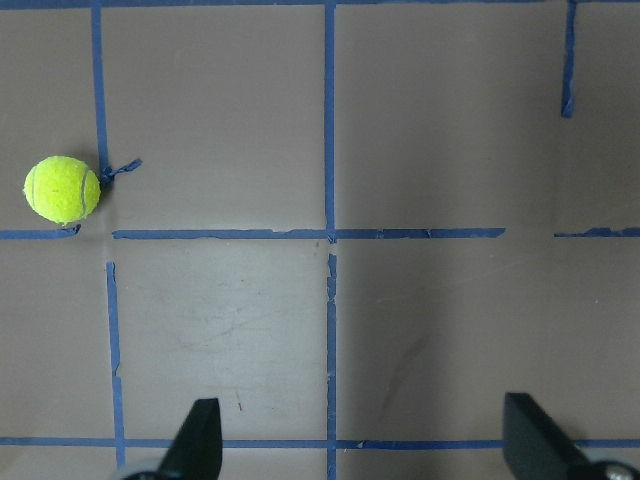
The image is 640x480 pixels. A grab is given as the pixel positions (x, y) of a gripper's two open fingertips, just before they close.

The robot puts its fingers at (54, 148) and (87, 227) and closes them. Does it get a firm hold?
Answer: Yes

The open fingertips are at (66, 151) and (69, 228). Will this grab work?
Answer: Yes

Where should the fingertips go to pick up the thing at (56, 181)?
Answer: [[64, 147], [69, 232]]

